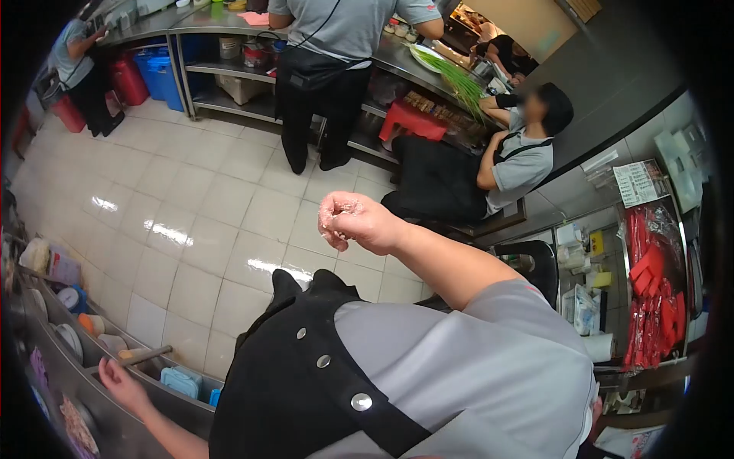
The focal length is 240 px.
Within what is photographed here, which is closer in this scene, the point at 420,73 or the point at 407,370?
the point at 407,370

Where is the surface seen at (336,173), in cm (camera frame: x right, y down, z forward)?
(-15.0, -42.0, 155.9)

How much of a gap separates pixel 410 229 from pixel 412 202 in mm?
817

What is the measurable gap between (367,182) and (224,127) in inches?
44.02

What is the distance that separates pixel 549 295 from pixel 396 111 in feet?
4.086

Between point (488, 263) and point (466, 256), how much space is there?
0.135 feet

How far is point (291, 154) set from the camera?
1246mm

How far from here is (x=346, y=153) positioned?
140.7cm

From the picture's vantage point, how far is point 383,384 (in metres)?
0.149

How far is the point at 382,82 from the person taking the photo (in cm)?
100.1

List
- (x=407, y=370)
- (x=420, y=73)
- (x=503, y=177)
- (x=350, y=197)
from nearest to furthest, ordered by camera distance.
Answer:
(x=407, y=370) < (x=350, y=197) < (x=503, y=177) < (x=420, y=73)

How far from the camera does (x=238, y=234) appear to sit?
120.6 centimetres

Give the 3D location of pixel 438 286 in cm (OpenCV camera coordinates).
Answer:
(11.9, 7.7, 33.1)

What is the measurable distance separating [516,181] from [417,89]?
0.649 meters

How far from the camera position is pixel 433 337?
0.579ft

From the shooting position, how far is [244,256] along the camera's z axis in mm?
1171

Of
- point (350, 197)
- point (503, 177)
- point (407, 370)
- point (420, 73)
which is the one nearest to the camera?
point (407, 370)

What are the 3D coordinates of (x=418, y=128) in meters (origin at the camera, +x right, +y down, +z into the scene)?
(0.336, -0.594, 1.186)

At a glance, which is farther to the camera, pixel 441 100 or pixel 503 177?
pixel 441 100

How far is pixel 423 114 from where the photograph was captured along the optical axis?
1.105 metres

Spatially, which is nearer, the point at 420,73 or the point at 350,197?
the point at 350,197

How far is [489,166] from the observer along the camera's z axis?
2.867 feet

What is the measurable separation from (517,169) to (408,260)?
74.7 centimetres
